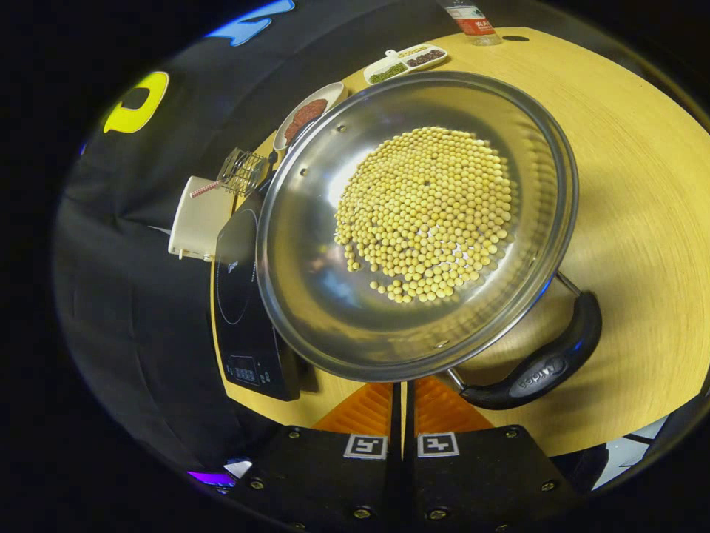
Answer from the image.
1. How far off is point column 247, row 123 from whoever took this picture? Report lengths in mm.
It's 515 mm away.
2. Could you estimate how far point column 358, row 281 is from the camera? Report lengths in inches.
Estimated at 7.9 in.
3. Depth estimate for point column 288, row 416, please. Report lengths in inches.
Close to 11.8 in.
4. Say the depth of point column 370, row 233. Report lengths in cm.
Its depth is about 19.9 cm.
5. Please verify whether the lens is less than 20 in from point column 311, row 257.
yep
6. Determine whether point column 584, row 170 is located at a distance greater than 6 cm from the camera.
yep
